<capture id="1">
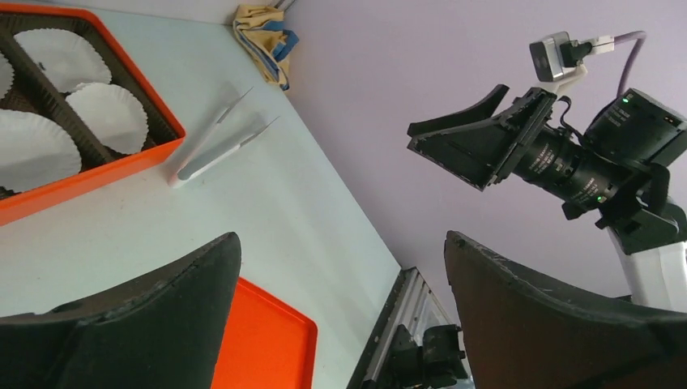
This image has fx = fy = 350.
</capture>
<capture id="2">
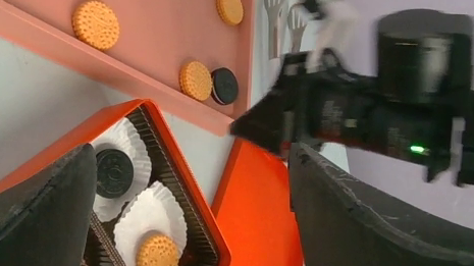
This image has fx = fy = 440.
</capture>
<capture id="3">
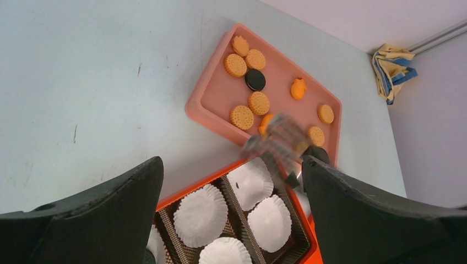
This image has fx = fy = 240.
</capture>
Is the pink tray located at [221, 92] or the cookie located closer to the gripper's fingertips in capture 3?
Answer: the pink tray
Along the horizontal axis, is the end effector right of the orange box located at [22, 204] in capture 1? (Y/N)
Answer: Y
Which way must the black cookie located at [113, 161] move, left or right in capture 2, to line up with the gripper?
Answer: right
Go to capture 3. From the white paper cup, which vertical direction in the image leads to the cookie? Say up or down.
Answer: up
